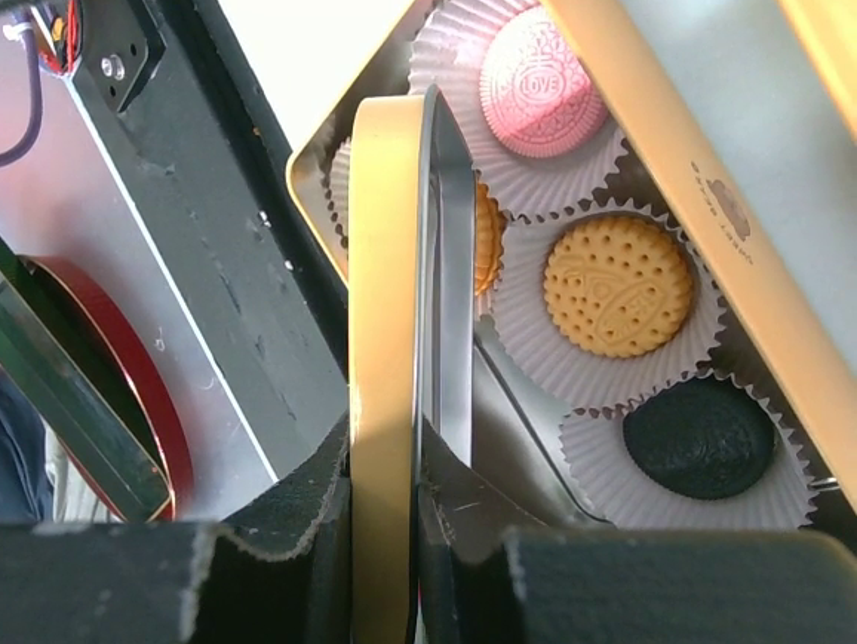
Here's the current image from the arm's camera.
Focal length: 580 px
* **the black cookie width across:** 4.4 centimetres.
